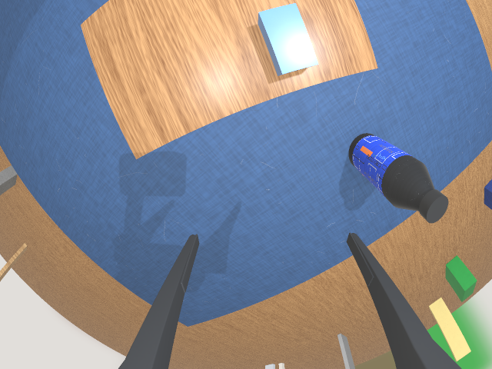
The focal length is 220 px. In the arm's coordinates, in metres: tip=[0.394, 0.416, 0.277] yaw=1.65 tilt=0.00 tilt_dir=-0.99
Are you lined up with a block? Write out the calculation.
Block: pixel (287, 38)
Spot straight below the gripper: (261, 131)
Gap right in the image ≈ 0.023 m
Gap up in the image ≈ 0.118 m
Image right, in the arm's axes = (cos(yaw), sin(yaw)) = (cos(1.65), sin(1.65)) = (-0.079, 0.997)
Image up, in the arm's axes = (-sin(yaw), cos(yaw)) = (-0.997, -0.079)
Move = gap right × image right + gap up × image up = 0.023 × (-0.079, 0.997) + 0.118 × (-0.997, -0.079) = (-0.119, 0.014) m
Goal = tip + move = (0.394, 0.416) + (-0.119, 0.014) = (0.275, 0.430) m
Distance to move = √((-0.119)² + 0.014²) = 0.120 m
Lined up (within 0.02 m)? 0.120 ≥ 0.02, so no
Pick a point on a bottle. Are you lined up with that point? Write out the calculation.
Bottle: pixel (397, 176)
Spot straight below the gripper: (261, 131)
Gap right in the image ≈ 0.136 m
Gap up in the image ≈ -0.010 m
Image right, in the arm's axes = (cos(yaw), sin(yaw)) = (cos(1.65), sin(1.65)) = (-0.079, 0.997)
Image up, in the arm's axes = (-sin(yaw), cos(yaw)) = (-0.997, -0.079)
Move = gap right × image right + gap up × image up = 0.136 × (-0.079, 0.997) + (-0.010) × (-0.997, -0.079) = (-0.001, 0.136) m
Goal = tip + move = (0.394, 0.416) + (-0.001, 0.136) = (0.393, 0.552) m
Distance to move = √((-0.001)² + 0.136²) = 0.136 m
Lined up (within 0.02 m)? 0.136 ≥ 0.02, so no
